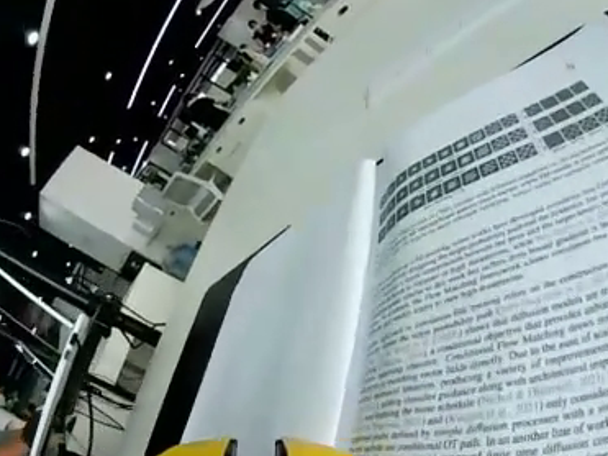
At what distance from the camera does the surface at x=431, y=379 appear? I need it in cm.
9.4 cm

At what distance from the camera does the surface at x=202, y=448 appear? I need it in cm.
8.1 cm

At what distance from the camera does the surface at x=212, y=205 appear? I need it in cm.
319.0 cm

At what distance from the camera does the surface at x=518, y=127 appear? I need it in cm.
12.5 cm

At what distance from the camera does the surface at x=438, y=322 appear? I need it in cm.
10.6 cm

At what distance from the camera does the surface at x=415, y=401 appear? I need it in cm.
9.3 cm

